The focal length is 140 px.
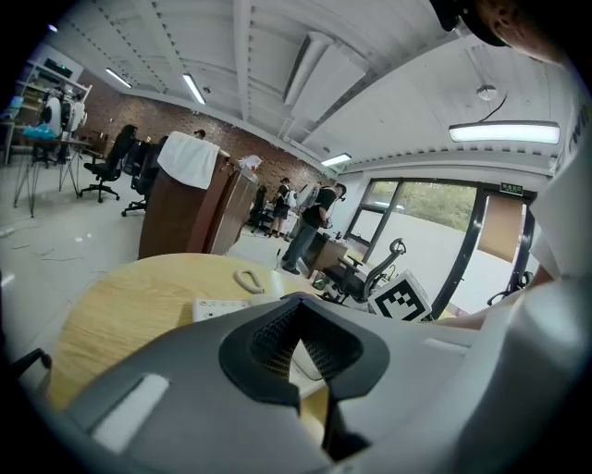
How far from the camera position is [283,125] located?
289.3 centimetres

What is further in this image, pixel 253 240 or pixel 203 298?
pixel 253 240

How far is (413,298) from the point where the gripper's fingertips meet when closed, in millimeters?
145

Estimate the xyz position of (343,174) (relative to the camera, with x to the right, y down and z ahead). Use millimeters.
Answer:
(1502, -1895, 4256)

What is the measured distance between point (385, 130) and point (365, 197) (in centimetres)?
177.2

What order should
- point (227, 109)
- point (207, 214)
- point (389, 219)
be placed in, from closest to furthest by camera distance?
point (207, 214) < point (389, 219) < point (227, 109)

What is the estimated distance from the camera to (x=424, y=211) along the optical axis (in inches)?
78.36

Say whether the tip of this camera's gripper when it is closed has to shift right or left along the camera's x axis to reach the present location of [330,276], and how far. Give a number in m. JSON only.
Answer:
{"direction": "right", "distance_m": 0.340}

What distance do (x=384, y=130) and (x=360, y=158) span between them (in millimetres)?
1370

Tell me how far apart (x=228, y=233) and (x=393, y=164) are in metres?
3.210

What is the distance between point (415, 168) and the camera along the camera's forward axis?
1.998m

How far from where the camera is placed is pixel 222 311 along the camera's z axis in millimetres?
194

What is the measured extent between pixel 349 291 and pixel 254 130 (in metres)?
4.528

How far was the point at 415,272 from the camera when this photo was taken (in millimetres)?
1807

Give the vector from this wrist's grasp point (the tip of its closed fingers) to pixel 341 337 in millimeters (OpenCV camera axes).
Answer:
(15, 2, -49)

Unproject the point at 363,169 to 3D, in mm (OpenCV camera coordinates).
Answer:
(1746, -1648, 3301)

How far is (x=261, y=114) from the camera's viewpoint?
286.9cm

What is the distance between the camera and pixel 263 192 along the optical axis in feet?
11.251

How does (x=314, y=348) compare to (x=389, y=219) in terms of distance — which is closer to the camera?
(x=314, y=348)

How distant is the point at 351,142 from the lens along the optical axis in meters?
2.730

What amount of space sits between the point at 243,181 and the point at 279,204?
2352 millimetres

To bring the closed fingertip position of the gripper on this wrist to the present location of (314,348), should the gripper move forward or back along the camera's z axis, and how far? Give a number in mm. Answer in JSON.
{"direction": "back", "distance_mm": 29}

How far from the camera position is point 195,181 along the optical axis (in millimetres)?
574

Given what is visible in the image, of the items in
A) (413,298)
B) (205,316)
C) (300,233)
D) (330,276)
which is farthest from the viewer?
(300,233)

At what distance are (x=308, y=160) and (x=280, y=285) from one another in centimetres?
440.9

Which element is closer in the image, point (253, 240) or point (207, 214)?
point (207, 214)

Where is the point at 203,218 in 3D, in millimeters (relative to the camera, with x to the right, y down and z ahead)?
(-573, -82, 759)
